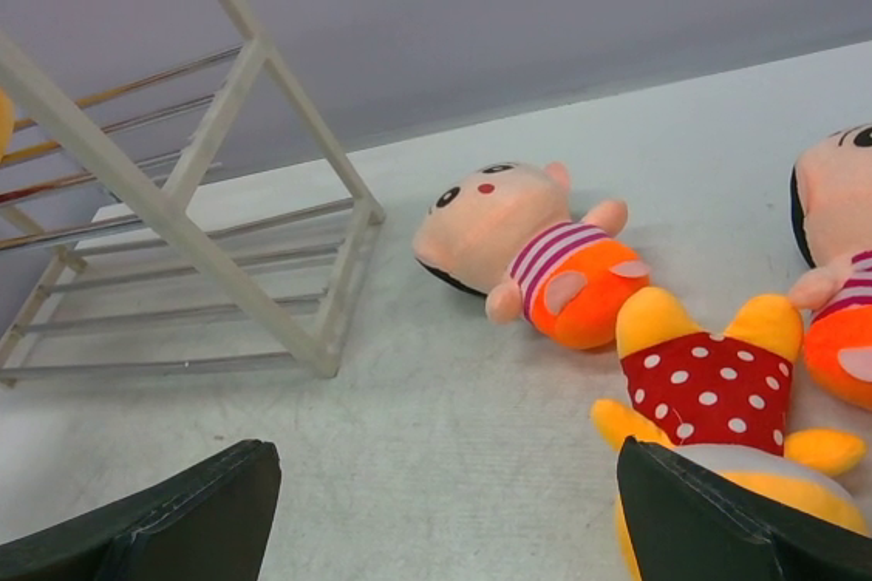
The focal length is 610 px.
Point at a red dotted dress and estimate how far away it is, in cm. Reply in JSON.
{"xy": [707, 387], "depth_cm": 31.0}
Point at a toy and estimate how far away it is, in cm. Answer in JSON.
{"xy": [501, 238], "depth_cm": 40.7}
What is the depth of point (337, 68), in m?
0.635
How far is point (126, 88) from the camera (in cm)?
50.1
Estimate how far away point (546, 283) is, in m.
0.382
